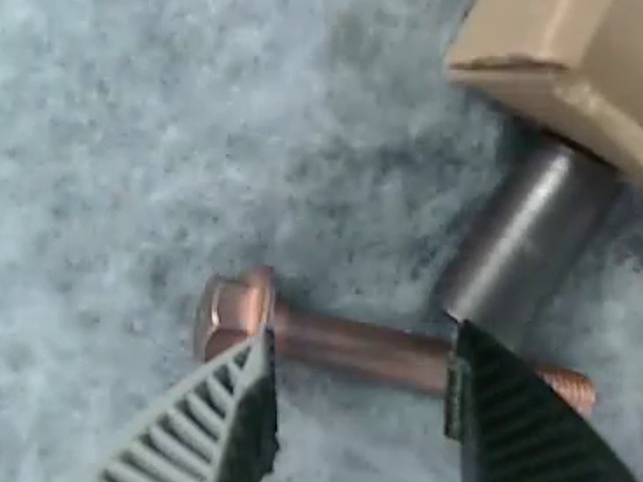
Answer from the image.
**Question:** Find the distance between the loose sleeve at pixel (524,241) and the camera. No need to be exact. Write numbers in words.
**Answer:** Thirteen centimetres.

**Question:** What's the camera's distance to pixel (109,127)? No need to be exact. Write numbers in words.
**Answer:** Thirteen centimetres.

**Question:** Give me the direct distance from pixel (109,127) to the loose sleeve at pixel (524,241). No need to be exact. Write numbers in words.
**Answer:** Seven centimetres.

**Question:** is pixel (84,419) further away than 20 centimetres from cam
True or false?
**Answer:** False.

